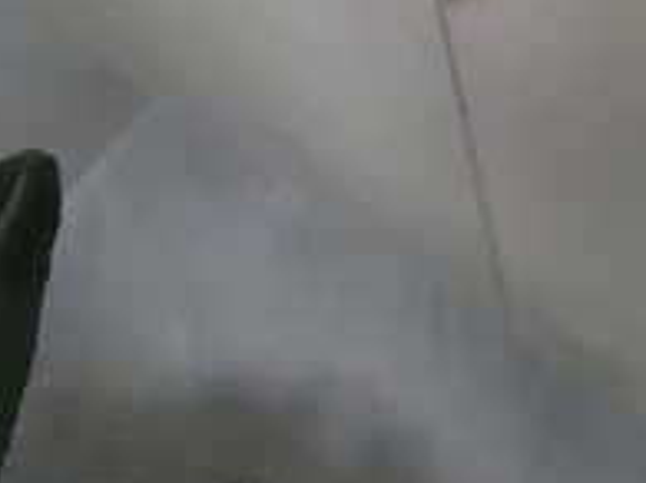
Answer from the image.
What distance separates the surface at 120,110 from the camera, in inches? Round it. 39
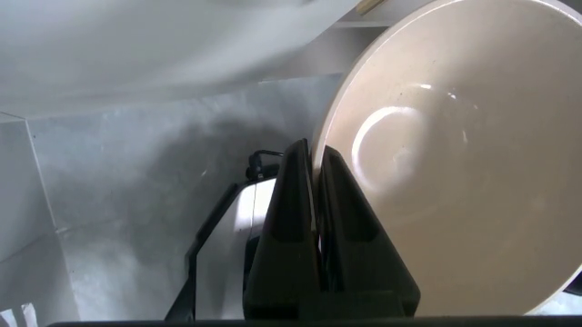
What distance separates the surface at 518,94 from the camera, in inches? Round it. 5
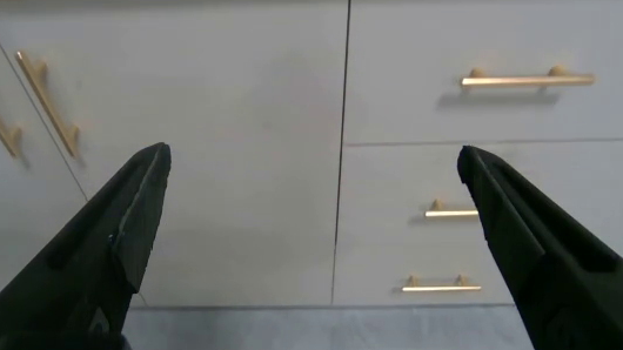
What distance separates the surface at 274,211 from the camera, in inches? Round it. 25
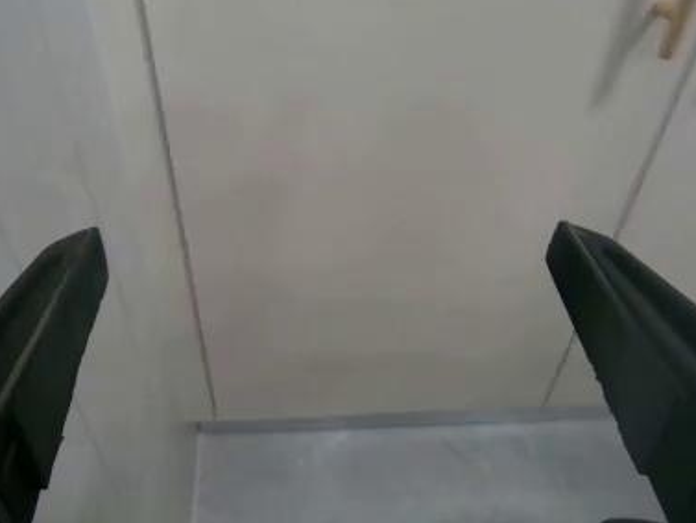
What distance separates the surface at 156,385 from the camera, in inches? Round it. 21
